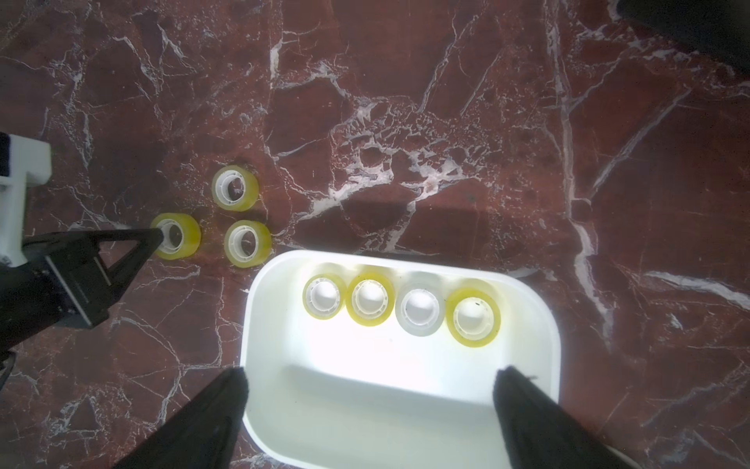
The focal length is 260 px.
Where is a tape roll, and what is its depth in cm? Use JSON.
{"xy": [173, 249], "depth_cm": 28.8}
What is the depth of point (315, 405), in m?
0.266
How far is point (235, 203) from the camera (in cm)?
28.5
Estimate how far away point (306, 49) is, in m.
0.293
